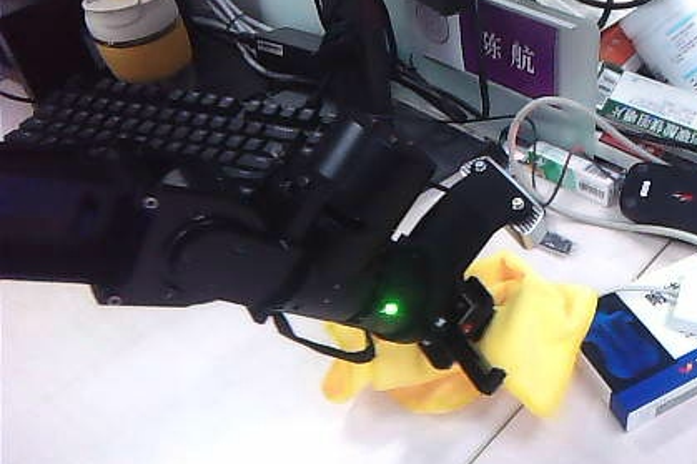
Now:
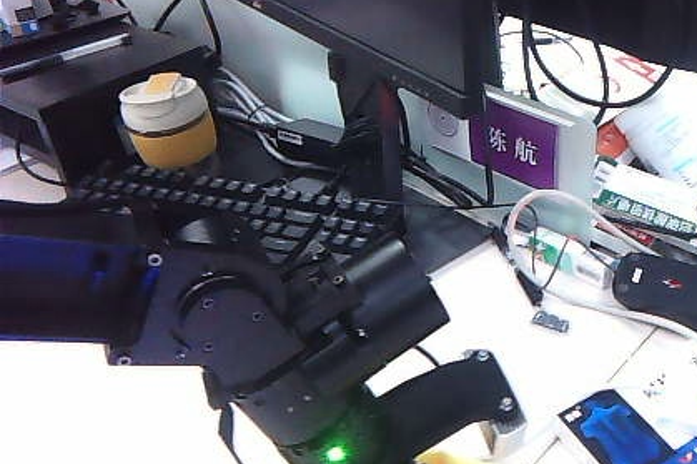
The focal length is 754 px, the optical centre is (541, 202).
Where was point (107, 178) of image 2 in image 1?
[76, 93]
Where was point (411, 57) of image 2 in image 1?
out of view
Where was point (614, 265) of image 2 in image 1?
[620, 179]
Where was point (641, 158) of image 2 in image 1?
[648, 65]
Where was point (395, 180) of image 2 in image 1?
[382, 92]
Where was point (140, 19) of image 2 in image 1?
out of view
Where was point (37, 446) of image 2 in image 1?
[10, 377]
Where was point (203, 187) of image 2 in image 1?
[178, 101]
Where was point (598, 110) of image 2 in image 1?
[601, 12]
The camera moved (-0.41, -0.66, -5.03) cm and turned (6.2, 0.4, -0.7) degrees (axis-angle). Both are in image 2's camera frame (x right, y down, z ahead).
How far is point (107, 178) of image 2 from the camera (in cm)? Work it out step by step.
Match in image 1: (76, 93)
Lens distortion: small
With the camera's turn undone = (76, 93) rotated by (-6.2, -0.4, 0.7) degrees = (74, 169)
Disparity in x = 74 − 107 = -33 px
Pixels from centre = 74 − 541 = -467 px
Depth = (focal length × move right − pixels from centre × move ahead) / disparity = (754 × (-0.41) − (-467) × (-5.03)) / (-33) = (-309.14 − 2349.01) / (-33) = -2658.15 / (-33) = 80.5 cm
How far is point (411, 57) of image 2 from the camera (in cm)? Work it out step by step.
Match in image 1: out of view, so can't triangulate
Depth by eye ≈ 50.0 cm
